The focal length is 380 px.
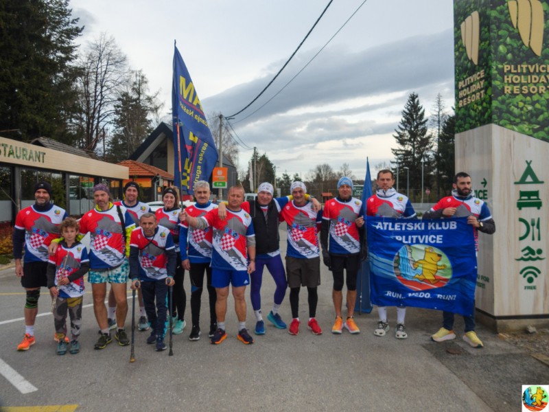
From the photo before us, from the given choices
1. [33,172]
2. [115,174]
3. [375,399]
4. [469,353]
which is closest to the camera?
[375,399]

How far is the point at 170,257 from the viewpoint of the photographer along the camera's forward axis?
180 inches

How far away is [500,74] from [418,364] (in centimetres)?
372

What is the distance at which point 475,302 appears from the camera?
17.5ft

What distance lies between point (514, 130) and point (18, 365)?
642 centimetres

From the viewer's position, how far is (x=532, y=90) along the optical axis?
4918 mm

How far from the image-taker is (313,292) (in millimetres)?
5191

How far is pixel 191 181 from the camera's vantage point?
4992mm

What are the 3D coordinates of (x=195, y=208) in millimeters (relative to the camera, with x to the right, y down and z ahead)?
(-1014, 31, 4922)

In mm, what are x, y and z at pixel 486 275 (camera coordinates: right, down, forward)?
(2806, 920, 5039)

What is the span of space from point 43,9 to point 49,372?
2767cm

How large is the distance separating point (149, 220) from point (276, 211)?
1640 millimetres

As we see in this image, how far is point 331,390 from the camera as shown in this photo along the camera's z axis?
344 cm

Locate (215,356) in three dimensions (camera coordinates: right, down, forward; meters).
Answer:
(-0.66, 1.67, 4.25)

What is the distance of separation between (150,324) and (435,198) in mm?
63439

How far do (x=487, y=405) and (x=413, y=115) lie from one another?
249ft

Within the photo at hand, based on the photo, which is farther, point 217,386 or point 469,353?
point 469,353

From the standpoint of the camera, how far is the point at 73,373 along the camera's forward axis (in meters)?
3.82

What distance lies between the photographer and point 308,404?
10.5ft

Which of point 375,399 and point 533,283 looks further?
point 533,283

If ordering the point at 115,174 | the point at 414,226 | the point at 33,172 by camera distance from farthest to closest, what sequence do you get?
the point at 115,174 > the point at 33,172 > the point at 414,226

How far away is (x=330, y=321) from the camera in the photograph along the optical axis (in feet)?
18.2
